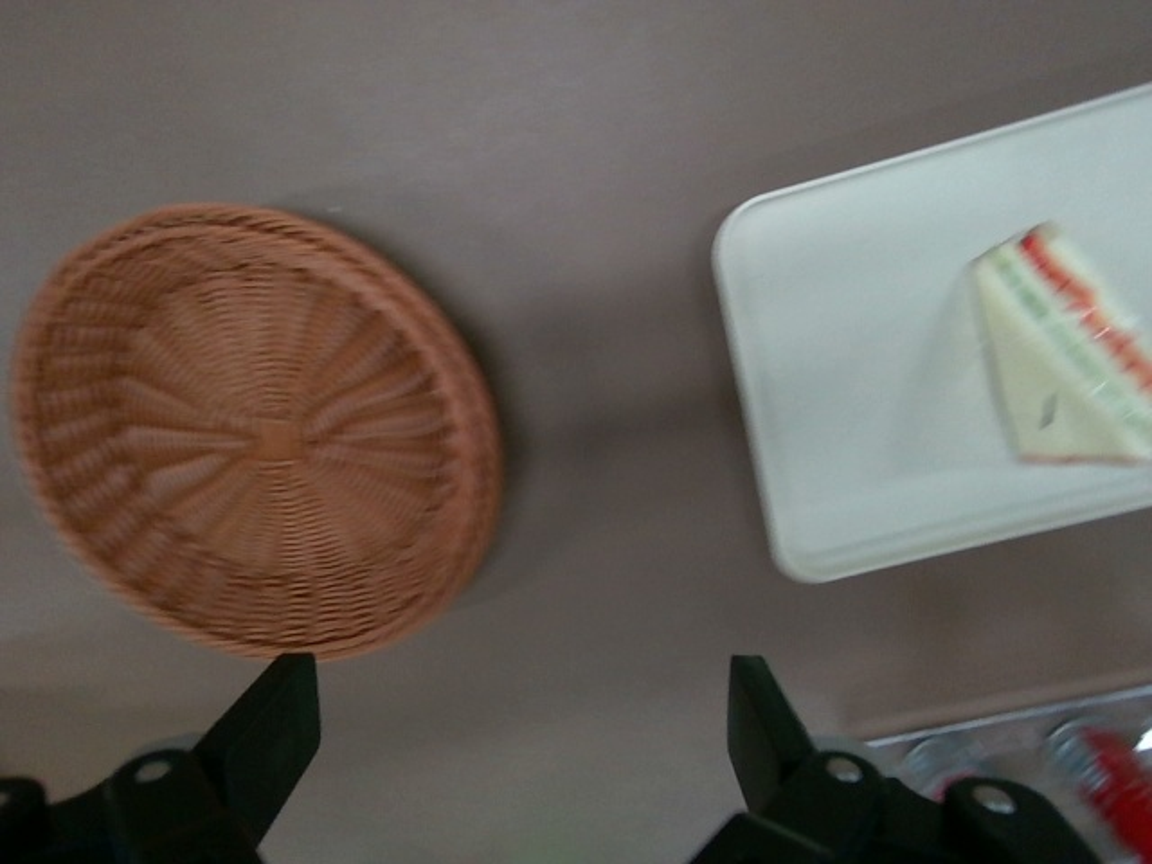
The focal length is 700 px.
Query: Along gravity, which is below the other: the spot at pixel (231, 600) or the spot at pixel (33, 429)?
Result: The spot at pixel (231, 600) is lower.
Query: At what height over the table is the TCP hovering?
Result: The drop is 305 millimeters.
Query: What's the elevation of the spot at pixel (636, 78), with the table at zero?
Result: Its height is 0 millimeters.
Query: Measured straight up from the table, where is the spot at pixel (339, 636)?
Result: Its height is 49 millimeters.
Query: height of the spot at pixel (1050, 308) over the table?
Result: It's 36 millimeters up.
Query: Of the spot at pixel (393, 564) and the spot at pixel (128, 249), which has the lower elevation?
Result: The spot at pixel (393, 564) is lower.
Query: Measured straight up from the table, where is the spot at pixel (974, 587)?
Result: It's 0 millimeters up.
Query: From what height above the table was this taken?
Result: It's 440 millimeters up.
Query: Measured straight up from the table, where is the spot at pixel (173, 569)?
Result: Its height is 29 millimeters.
